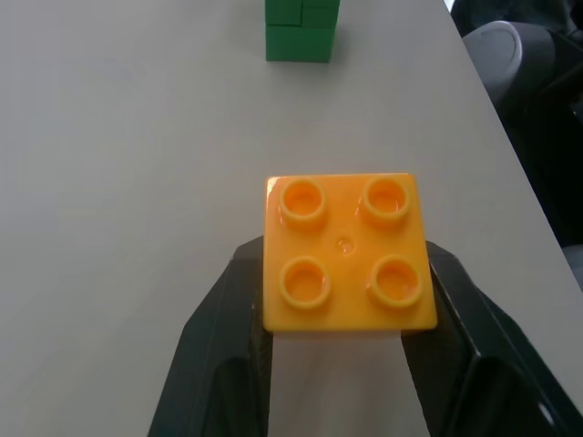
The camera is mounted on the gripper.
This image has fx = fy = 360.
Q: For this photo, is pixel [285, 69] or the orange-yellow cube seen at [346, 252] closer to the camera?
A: orange-yellow cube seen at [346, 252]
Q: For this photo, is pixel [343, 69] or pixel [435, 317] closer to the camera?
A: pixel [435, 317]
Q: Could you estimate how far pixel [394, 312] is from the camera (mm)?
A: 68
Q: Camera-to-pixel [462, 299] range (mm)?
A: 67
